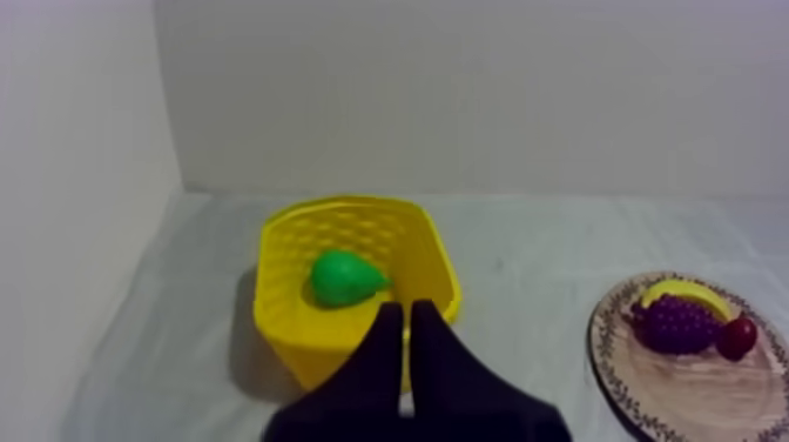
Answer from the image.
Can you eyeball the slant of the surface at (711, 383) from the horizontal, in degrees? Approximately 1°.
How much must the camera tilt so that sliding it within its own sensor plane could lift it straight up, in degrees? Approximately 34°.
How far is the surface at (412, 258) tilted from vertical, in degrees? Approximately 12°.
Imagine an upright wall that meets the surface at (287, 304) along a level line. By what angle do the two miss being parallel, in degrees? Approximately 15°.
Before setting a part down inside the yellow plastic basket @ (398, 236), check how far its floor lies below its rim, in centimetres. Approximately 11.1 cm.
